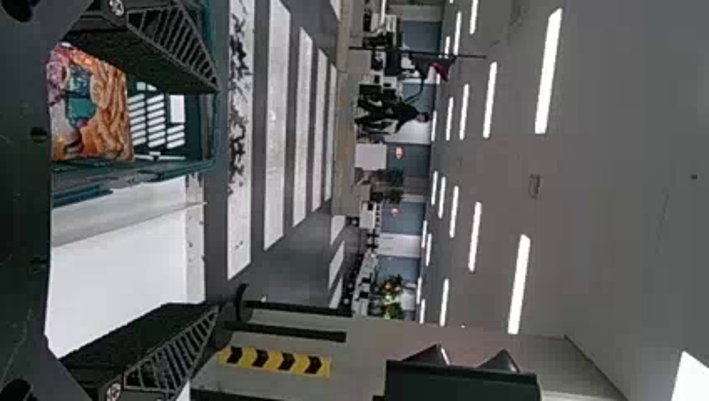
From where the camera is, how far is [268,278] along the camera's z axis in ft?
11.633

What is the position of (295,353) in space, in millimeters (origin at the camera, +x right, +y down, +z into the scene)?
(-431, 1120, 2614)

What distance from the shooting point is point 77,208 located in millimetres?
452

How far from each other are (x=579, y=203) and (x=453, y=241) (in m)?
5.619

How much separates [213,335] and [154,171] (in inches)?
95.03

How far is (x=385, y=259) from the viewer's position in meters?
13.920

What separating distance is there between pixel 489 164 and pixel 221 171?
4.876m

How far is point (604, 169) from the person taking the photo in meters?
2.719

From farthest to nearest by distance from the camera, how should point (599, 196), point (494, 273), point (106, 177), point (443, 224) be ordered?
1. point (443, 224)
2. point (494, 273)
3. point (599, 196)
4. point (106, 177)

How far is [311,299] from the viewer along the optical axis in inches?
221.31

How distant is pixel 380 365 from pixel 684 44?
2.701m

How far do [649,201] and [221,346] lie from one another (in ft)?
9.722

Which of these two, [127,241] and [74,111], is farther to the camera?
[127,241]

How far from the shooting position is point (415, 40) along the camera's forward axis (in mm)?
13165

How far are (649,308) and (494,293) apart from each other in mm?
3149

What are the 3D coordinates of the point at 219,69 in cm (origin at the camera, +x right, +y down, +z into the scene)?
(-83.6, -80.6, 224.0)

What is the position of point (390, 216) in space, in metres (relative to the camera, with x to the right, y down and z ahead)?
(1.365, 0.672, 13.908)

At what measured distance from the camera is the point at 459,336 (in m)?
2.983

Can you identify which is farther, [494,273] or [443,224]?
[443,224]

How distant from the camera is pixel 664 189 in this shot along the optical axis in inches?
82.32

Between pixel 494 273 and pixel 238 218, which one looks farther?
pixel 494 273

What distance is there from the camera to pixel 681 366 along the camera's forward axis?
1.870m

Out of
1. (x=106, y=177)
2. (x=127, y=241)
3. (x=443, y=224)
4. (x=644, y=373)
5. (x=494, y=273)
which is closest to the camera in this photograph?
(x=106, y=177)
